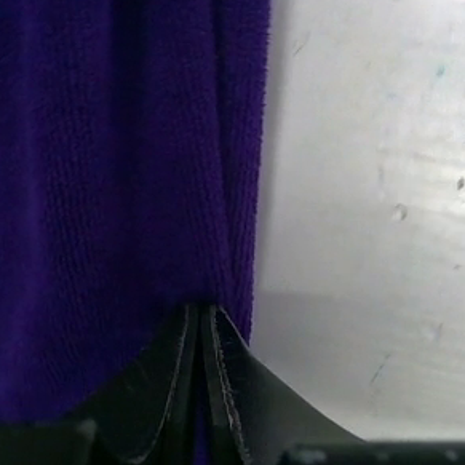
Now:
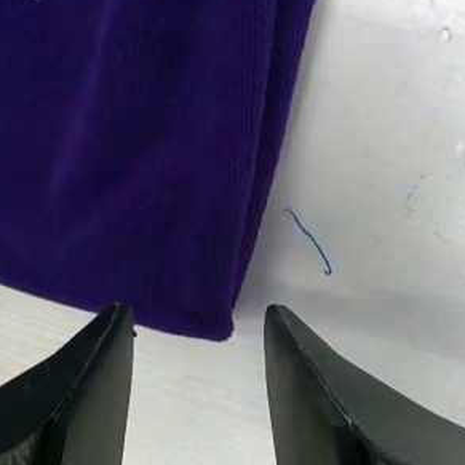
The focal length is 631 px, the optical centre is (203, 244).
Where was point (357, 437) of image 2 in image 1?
on the gripper
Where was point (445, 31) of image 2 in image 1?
[398, 209]
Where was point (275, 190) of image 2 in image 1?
hidden
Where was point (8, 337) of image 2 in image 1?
out of view
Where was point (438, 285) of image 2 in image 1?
hidden
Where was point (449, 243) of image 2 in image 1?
[425, 419]
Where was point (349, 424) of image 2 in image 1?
on the gripper
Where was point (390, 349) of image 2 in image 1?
out of view
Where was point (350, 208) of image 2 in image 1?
[312, 389]
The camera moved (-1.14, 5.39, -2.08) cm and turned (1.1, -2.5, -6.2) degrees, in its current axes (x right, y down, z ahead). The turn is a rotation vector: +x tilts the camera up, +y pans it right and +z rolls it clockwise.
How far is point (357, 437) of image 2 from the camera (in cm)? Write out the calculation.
In image 1: it moves with the camera, so can't triangulate
Depth ~ 7.3 cm
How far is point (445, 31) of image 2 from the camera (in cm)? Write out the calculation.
In image 1: (398, 209)
Lens distortion: small
With the camera's turn undone = (398, 209) rotated by (-1.1, 2.5, 6.2) degrees = (430, 244)
Parallax in y = 244 - 31 = 213 px
Pixels from centre = 244 - 244 = 0 px
Depth = (focal length * move down - pixels from centre * move ahead) / parallax = (631 * 5.39 - 0 * (-2.08)) / 213 = (3401.09 - 0) / 213 = 3401.09 / 213 = 16.0 cm
